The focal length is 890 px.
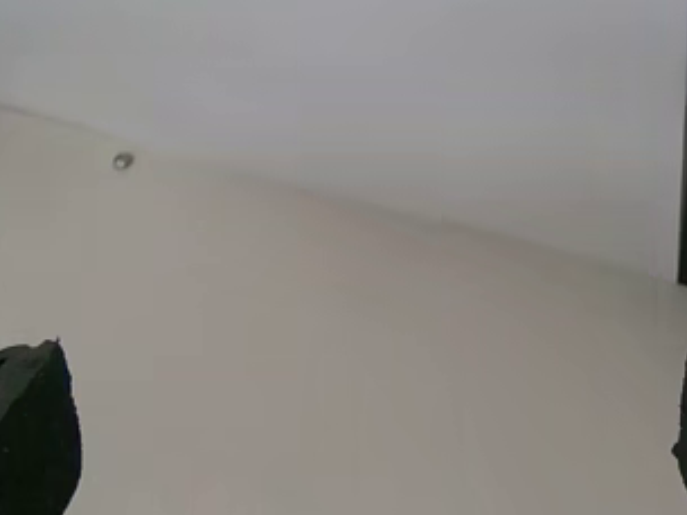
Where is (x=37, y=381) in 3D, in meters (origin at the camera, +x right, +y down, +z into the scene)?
(-0.035, 0.014, 0.105)

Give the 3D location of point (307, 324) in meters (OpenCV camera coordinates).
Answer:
(-0.021, 0.042, 0.549)

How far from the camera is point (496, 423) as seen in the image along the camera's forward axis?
0.478 meters

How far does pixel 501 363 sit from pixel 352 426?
92 millimetres

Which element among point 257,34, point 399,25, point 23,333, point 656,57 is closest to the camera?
point 656,57

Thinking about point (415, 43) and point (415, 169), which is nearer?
point (415, 43)

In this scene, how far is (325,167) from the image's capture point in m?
0.580

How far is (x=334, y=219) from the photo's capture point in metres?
0.589

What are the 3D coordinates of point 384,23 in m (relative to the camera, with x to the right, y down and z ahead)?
(0.020, -0.110, 0.425)

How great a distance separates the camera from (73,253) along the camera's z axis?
638mm

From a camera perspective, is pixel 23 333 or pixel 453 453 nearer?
pixel 453 453

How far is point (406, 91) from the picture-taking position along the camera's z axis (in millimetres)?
464

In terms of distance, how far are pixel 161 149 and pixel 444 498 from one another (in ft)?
1.138

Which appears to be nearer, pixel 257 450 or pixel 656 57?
pixel 656 57

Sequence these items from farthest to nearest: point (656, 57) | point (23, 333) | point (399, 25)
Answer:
point (23, 333) → point (399, 25) → point (656, 57)

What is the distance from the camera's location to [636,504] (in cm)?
43.1

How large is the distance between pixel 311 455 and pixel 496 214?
0.177m

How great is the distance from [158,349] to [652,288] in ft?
1.001

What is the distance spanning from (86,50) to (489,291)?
301mm

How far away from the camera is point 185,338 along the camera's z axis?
0.570 m

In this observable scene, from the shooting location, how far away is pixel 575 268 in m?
0.516

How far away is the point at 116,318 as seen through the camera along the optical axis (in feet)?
1.952

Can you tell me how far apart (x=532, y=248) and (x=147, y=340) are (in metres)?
0.250
